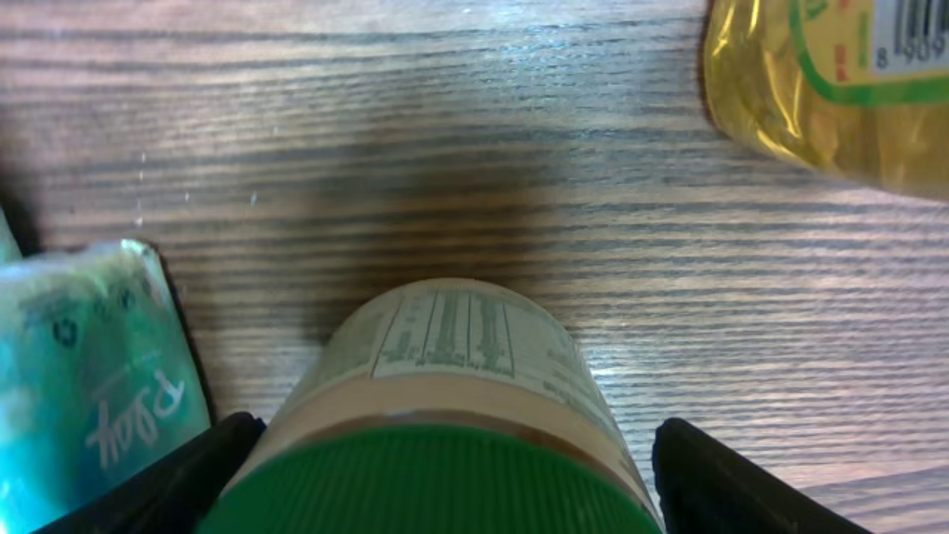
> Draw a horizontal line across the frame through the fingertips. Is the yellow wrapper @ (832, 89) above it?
Yes.
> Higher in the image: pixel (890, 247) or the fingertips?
In the image, pixel (890, 247) appears higher than the fingertips.
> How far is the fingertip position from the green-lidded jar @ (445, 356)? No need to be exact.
The gap is 3 cm.
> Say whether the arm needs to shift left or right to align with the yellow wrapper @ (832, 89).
Right, no doubt.
